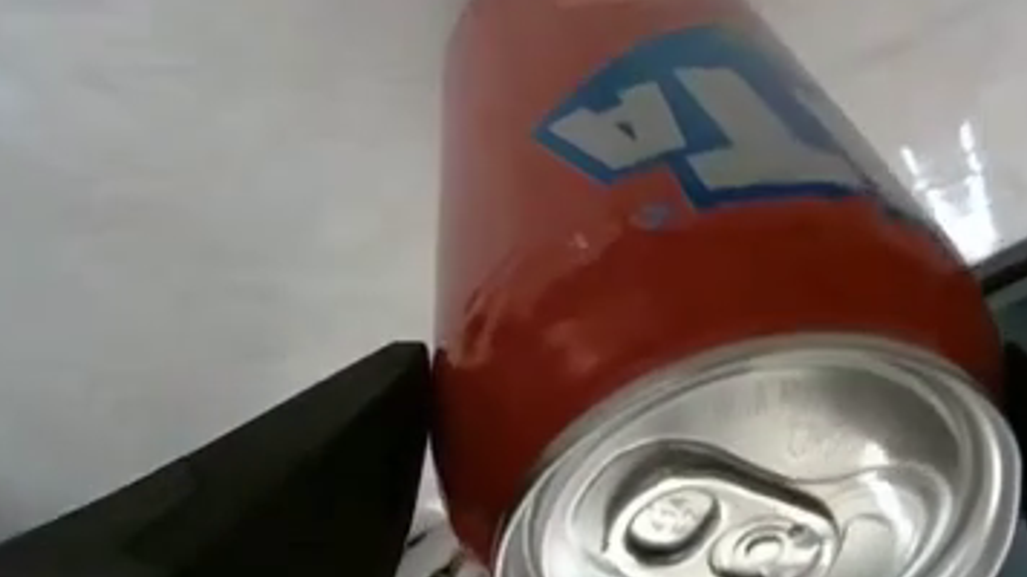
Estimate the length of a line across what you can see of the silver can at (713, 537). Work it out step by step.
True size ~ 5.2 cm
Opposite edges: (499, 575), (1016, 484)
Size in the image = sqrt((1016 - 499)**2 + (575 - 484)**2) = 525 px
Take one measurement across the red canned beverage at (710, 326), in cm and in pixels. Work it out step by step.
True size ~ 5.7 cm
Opposite edges: (439, 326), (990, 326)
Size in the image = 990 - 439 = 551 px
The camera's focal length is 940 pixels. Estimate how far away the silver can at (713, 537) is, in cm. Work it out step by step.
Depth = focal length * true size / size in the image = 940 * 5.2 / 525 = 9.3 cm
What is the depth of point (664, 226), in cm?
8.8
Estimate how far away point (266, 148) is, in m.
0.201
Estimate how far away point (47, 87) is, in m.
0.187
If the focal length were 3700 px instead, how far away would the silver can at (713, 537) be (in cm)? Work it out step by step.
Depth = focal length * true size / size in the image = 3700 * 5.2 / 525 = 36.6 cm
